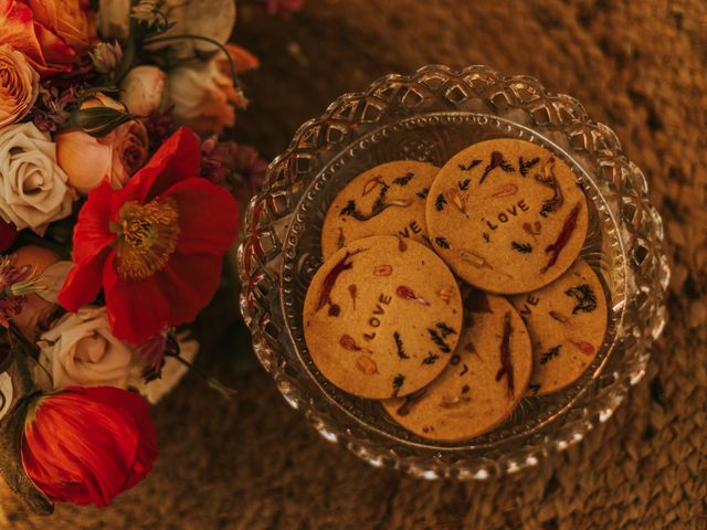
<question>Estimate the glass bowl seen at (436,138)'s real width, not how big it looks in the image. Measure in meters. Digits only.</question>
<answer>0.188</answer>
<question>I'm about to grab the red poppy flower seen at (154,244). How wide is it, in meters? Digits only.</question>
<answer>0.083</answer>
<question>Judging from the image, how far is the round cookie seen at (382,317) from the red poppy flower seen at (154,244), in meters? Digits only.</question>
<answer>0.102</answer>
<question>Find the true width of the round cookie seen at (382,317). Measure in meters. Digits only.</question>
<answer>0.069</answer>
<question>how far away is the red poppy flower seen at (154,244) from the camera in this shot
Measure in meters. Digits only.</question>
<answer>0.527</answer>
